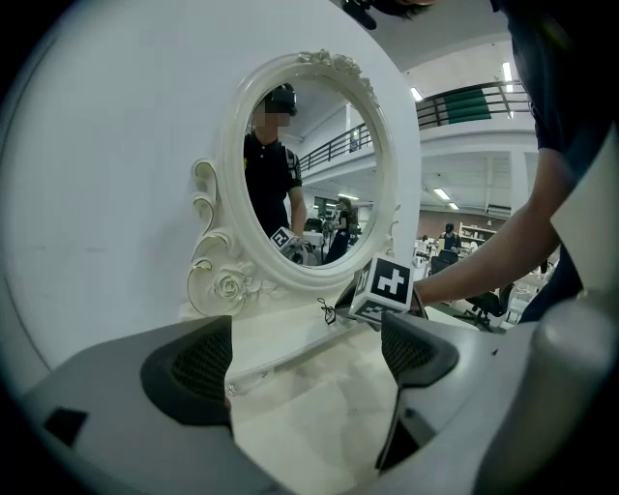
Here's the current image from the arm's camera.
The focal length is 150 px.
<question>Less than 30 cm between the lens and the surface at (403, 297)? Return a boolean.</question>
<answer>True</answer>
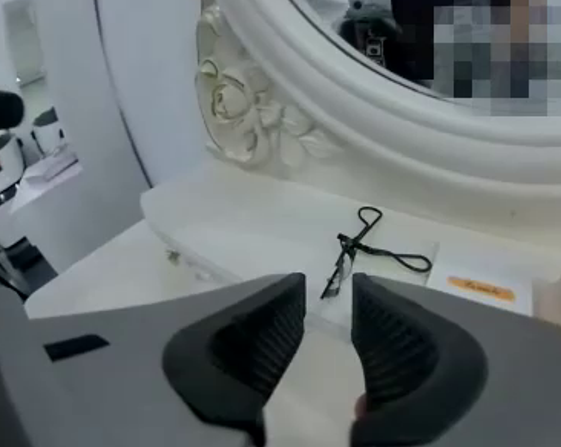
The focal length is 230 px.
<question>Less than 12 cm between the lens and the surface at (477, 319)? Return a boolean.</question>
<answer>True</answer>
